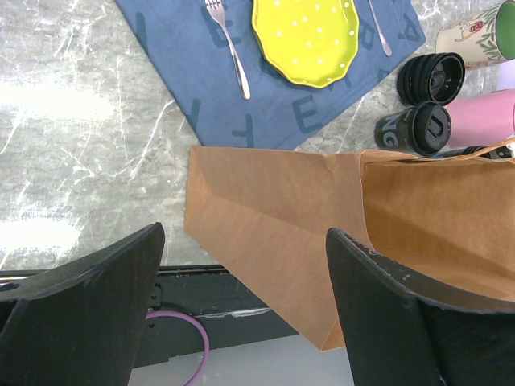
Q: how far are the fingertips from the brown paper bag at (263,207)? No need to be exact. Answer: The straight-line distance between the gripper tips and the brown paper bag is 13 cm.
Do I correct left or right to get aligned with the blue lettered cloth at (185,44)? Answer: To bring the tool in line with the blue lettered cloth, nudge it left.
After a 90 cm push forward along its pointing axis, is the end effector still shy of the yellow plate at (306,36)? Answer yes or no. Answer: No
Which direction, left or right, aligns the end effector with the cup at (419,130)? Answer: To reach the cup at (419,130), the hand has to go right.
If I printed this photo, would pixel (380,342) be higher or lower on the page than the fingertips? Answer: Pixel (380,342) is lower in the photo.
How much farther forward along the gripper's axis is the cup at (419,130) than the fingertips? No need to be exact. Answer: The along-axis distance from the fingertips to the cup at (419,130) works out to 31 cm.
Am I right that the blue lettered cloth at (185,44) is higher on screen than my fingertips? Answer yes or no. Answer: Yes.
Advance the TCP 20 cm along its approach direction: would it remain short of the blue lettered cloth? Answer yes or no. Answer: Yes
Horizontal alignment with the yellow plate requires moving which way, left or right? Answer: With respect to the fingers, the yellow plate is located on the right.
